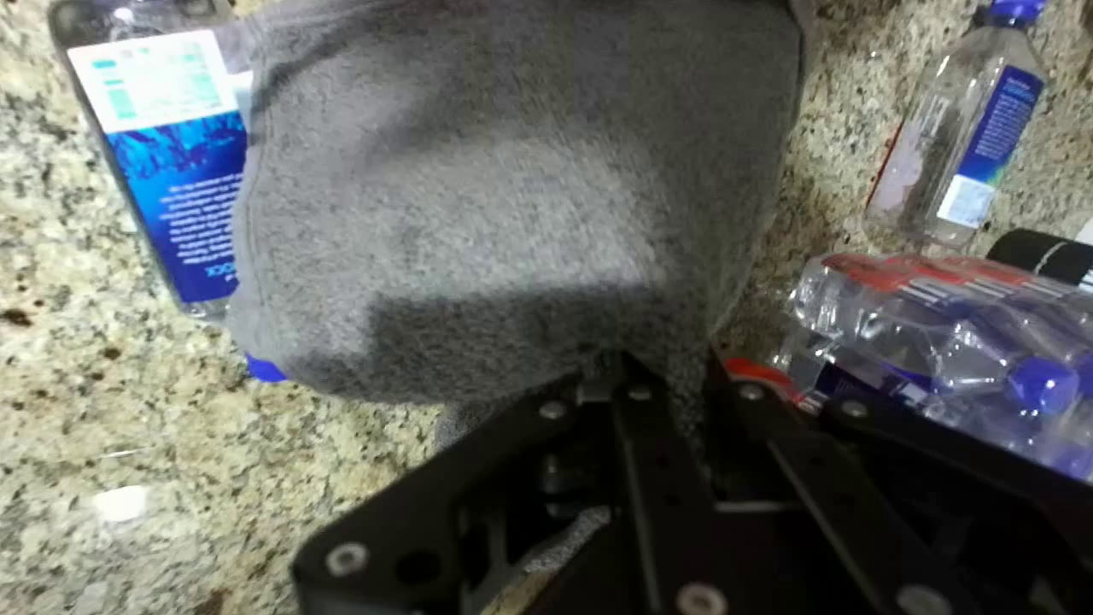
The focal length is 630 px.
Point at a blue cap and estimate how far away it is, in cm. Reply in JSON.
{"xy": [1042, 378], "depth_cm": 35.5}
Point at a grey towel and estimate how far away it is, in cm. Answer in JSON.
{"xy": [506, 203], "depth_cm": 15.0}
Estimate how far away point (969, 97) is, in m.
0.434
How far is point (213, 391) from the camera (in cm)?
34.9
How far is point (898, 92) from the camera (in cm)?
45.6
